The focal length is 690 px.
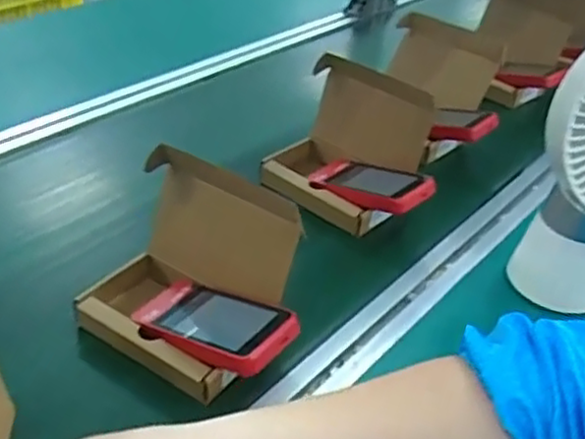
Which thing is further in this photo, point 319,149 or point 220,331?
point 319,149

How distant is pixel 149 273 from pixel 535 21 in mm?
734

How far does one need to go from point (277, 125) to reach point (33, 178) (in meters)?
0.338

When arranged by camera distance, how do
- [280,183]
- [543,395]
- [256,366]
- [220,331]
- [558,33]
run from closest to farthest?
[543,395], [256,366], [220,331], [280,183], [558,33]

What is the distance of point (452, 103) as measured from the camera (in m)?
0.929

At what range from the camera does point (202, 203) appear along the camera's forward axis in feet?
1.802

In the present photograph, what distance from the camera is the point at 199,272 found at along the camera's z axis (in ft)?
1.843

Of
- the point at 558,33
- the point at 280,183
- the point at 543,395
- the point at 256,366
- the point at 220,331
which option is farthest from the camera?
the point at 558,33

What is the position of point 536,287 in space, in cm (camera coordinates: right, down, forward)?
(20.7, 5.8, 58.9)

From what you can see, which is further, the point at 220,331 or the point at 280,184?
the point at 280,184

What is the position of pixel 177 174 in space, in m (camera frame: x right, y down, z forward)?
(-0.094, -0.037, 0.561)

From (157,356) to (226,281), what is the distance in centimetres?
8.9

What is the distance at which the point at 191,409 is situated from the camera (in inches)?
19.65

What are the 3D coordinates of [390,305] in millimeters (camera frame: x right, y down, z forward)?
(83, 73, 587)

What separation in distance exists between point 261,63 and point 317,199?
0.314 m

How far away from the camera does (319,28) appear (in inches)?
43.32

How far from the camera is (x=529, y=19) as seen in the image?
1.025 m

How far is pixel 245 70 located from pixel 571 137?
521 millimetres

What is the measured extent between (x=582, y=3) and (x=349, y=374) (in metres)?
0.841

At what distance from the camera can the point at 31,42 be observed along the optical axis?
1.201 metres

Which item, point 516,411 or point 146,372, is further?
point 146,372

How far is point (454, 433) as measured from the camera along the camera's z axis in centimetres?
35.5

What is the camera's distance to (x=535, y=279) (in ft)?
1.925
